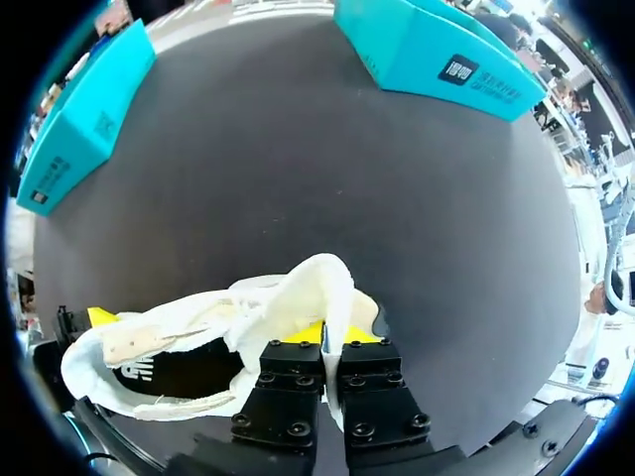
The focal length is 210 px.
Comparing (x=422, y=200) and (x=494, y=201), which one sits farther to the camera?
(x=494, y=201)

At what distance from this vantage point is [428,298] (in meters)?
0.191

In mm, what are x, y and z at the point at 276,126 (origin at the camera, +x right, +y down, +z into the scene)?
(-59, -126, 194)

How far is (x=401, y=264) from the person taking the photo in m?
0.191

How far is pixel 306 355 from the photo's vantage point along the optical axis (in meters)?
0.076

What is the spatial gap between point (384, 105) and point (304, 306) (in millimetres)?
251

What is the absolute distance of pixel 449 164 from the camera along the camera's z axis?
220mm

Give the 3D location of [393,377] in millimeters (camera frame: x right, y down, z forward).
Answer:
(24, 51, 66)

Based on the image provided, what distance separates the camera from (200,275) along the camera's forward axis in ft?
0.537

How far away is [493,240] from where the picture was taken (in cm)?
21.6

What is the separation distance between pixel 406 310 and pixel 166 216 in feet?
0.853

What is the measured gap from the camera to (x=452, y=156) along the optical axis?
0.223m

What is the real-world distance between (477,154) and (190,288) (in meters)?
0.398

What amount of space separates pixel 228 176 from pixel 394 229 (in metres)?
0.170

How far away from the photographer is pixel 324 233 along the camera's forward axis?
0.185 m

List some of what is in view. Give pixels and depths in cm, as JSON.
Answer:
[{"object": "white tongue", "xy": [313, 288], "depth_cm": 11.4}]

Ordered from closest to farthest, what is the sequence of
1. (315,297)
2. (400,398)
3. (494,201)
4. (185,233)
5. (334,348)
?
(400,398) → (334,348) → (315,297) → (185,233) → (494,201)

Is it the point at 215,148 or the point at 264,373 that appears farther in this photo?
the point at 215,148
